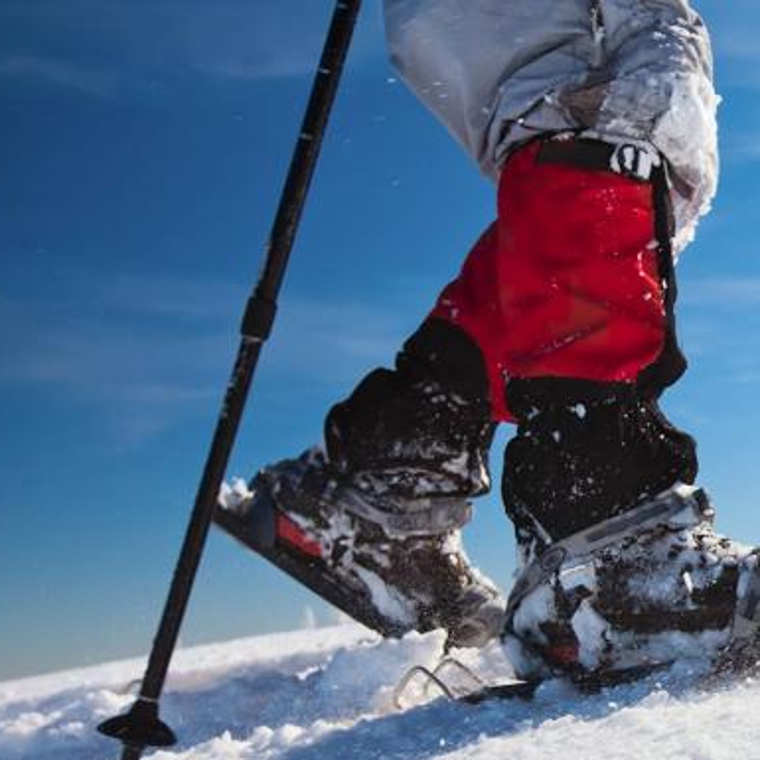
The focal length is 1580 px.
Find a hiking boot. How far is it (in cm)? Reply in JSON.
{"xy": [676, 597], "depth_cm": 135.5}
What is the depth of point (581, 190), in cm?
137.8
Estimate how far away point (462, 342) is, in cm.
176.2
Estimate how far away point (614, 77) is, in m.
1.42
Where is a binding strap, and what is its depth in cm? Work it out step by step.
Pixel: (608, 533)
Endpoints: (510, 591), (705, 492)
Span in pixels = √((705 - 510)² + (591 - 492)²) = 219 px
Real span ≈ 19.1 cm
Distance from the camera = focal length × real span / span in pixels = 1580 × 19.1 / 219 = 137.8 cm
